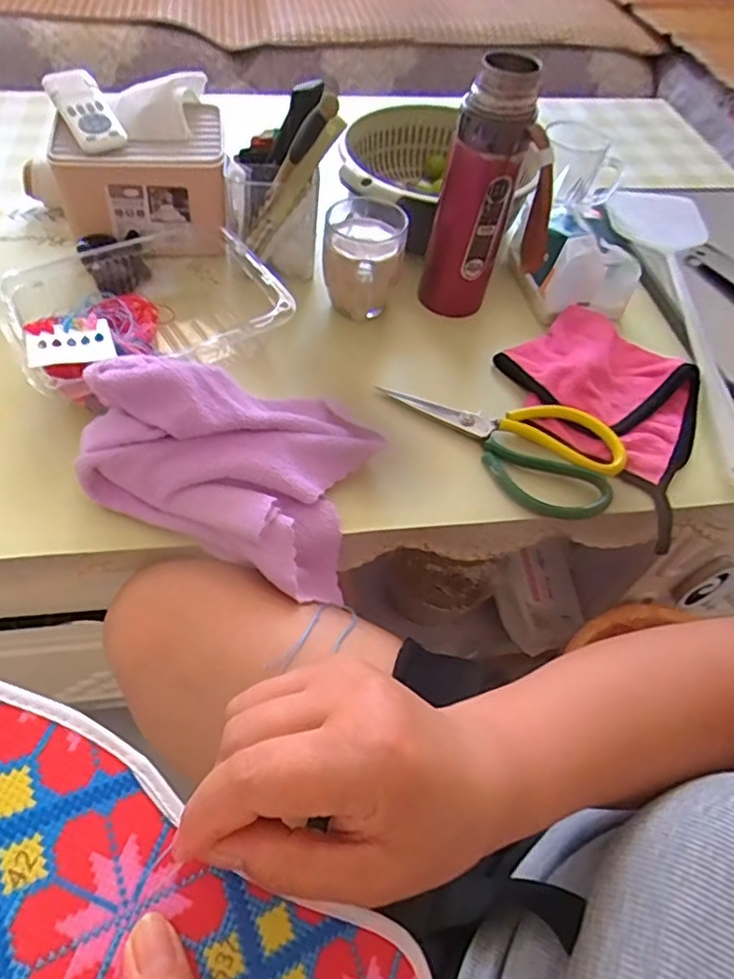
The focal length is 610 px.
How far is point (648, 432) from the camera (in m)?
0.537
